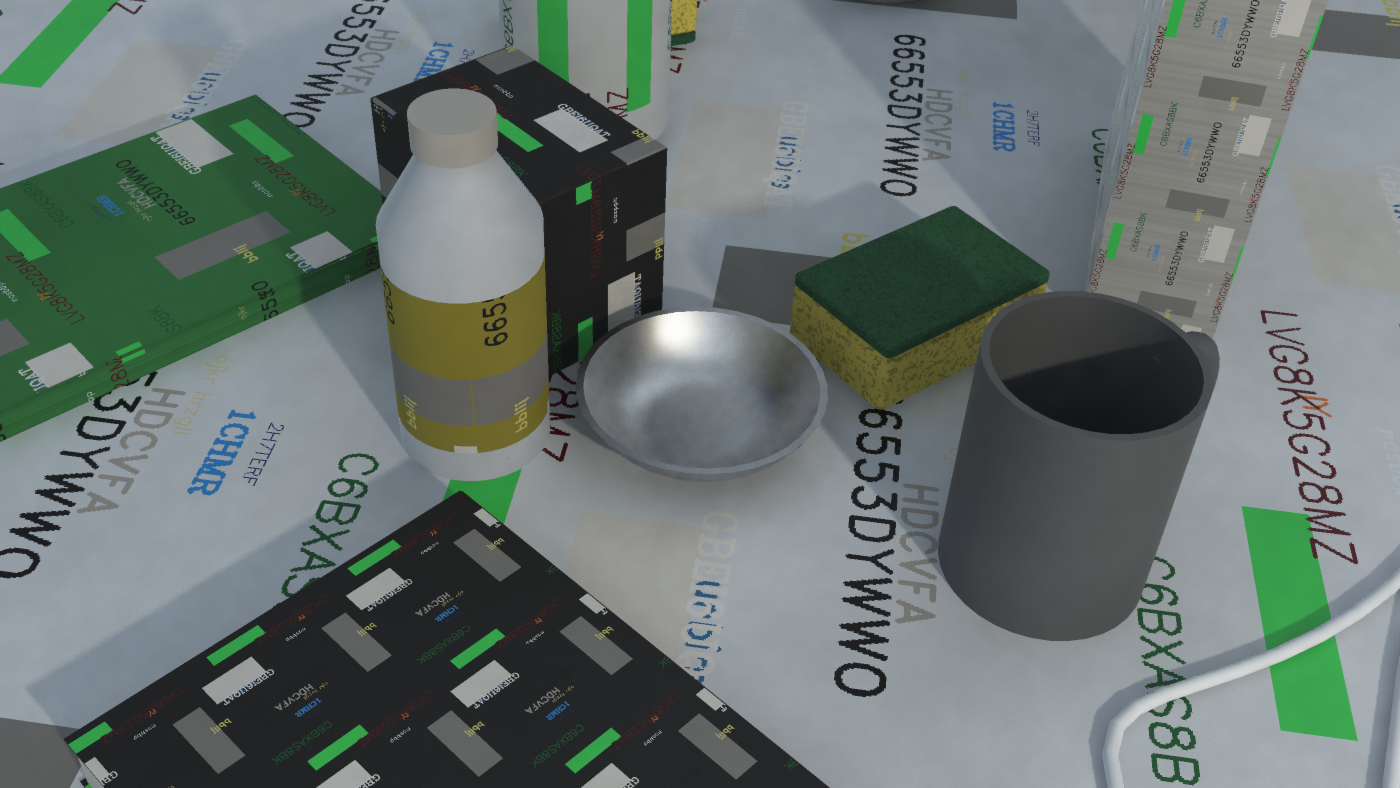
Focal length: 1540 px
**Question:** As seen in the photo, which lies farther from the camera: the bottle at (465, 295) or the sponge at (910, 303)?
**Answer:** the sponge

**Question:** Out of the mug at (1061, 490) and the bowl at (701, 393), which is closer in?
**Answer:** the mug

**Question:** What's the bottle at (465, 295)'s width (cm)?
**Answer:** around 5.8 centimetres

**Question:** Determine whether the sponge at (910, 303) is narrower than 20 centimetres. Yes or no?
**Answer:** yes

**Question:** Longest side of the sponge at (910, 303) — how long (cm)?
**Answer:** around 10.1 centimetres

